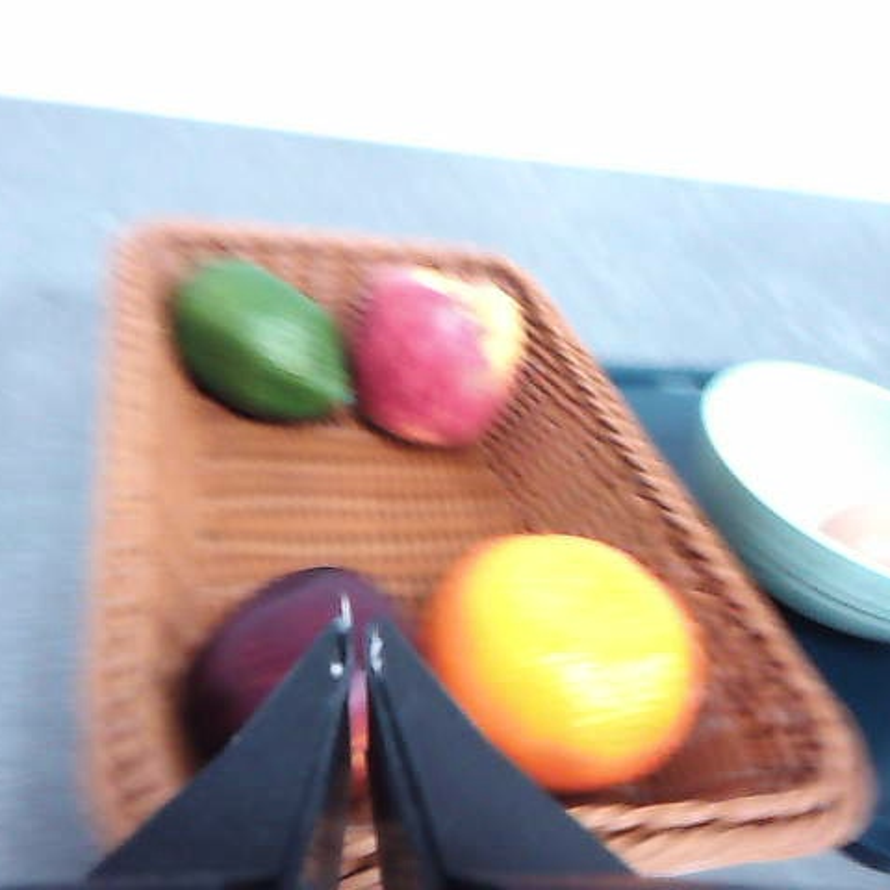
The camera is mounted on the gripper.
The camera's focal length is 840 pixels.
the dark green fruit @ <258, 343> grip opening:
56 millimetres
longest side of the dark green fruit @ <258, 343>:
86 millimetres
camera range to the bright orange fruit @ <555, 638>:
227 millimetres
